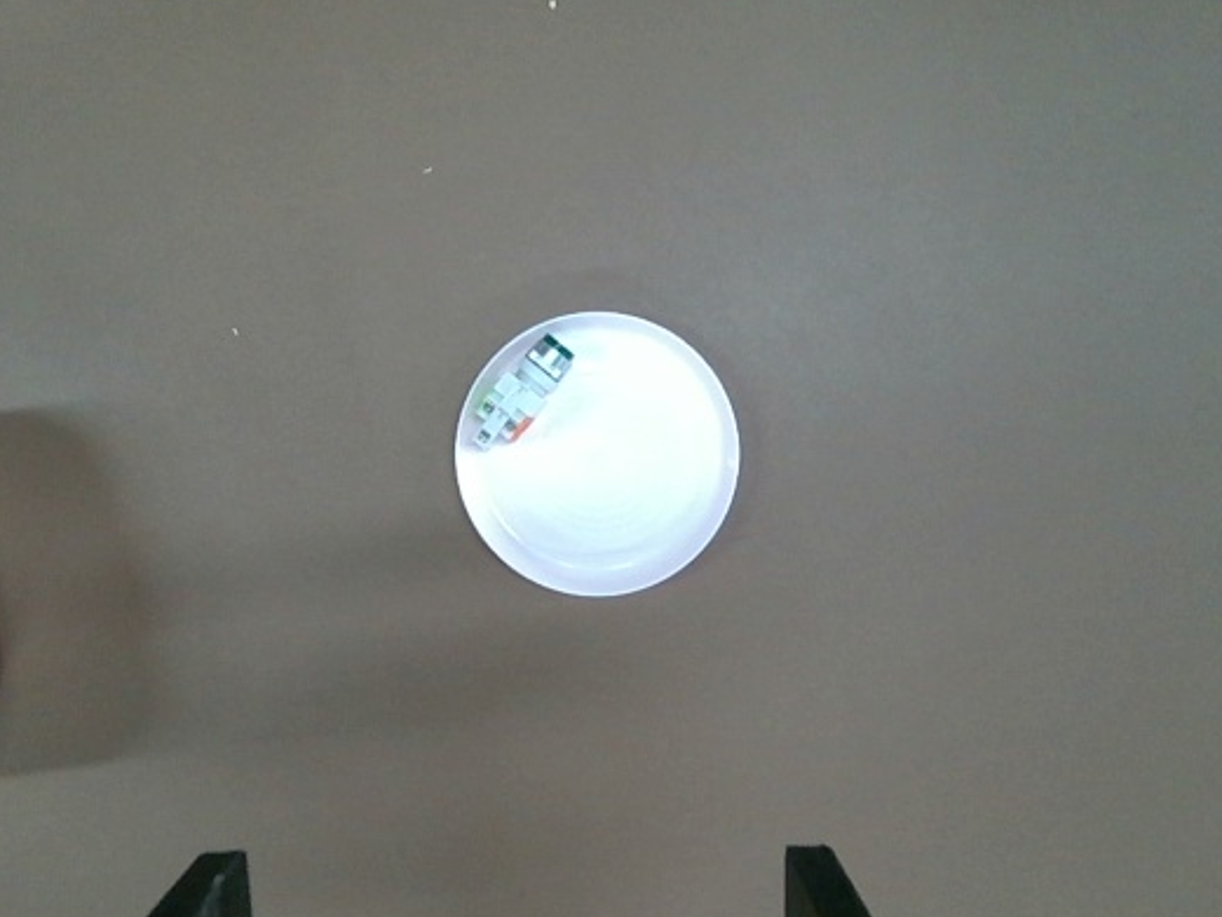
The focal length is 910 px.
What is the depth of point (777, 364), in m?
0.593
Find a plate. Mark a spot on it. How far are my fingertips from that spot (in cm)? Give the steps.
Where the fingertips would meet: pixel (518, 866), depth ≈ 16.4 cm
Plate: pixel (606, 498), depth ≈ 60.8 cm
Forward = object depth − fingertip depth = 60.8 − 16.4 = 44.4 cm
Right of the fingertips ≈ 3.0 cm
Down from the fingertips ≈ -8.5 cm
Total distance = √(forward² + right² + down²) = √(44.4² + 3.0² + (-8.5)²) = 45.3 cm
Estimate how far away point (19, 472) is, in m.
0.631
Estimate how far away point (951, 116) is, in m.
0.565
